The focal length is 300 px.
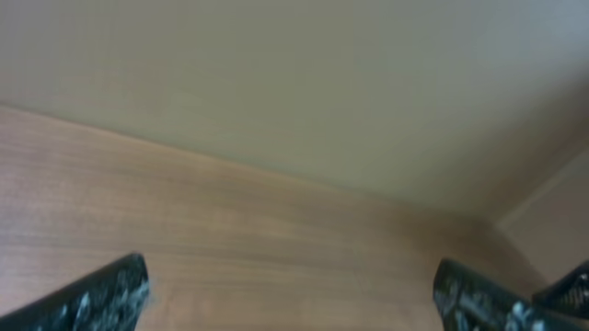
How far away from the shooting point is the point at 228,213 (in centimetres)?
50.5

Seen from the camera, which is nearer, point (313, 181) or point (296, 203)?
point (296, 203)

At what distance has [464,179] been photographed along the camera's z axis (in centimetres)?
79.9

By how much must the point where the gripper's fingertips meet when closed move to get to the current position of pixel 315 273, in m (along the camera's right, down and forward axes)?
(0.034, 0.141, 0.389)

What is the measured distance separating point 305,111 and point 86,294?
1.768 ft

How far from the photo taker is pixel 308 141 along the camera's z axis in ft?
2.06

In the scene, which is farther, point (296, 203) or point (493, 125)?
point (493, 125)

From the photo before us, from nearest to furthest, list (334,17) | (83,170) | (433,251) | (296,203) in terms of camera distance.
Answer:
(83,170)
(334,17)
(296,203)
(433,251)

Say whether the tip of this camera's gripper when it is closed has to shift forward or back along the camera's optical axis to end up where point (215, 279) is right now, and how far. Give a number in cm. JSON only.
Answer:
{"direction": "forward", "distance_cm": 30.4}

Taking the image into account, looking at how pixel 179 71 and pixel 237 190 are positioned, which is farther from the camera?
pixel 237 190

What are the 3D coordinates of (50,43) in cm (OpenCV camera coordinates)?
(-35.8, -17.9, 43.1)

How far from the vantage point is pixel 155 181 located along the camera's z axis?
490mm

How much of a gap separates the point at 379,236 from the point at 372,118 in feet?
0.83

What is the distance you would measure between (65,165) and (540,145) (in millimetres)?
1041

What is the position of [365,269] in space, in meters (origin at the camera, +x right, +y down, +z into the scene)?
(0.129, 0.189, 0.542)

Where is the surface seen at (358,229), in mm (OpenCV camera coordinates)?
(134, 133, 631)

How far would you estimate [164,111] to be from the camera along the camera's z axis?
0.53 meters

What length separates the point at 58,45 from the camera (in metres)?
0.43

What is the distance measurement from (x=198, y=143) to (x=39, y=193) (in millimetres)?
257

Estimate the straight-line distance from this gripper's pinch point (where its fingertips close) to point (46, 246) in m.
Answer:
0.38

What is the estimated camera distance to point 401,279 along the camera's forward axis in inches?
22.13

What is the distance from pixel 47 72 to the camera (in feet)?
1.49

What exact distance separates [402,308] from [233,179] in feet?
1.25

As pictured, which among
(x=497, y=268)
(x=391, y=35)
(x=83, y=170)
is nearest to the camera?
(x=83, y=170)

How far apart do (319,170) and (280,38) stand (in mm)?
305

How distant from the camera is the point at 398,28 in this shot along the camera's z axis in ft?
1.70

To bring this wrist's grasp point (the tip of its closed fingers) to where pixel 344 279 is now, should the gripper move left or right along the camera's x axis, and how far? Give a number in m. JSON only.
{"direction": "right", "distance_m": 0.084}
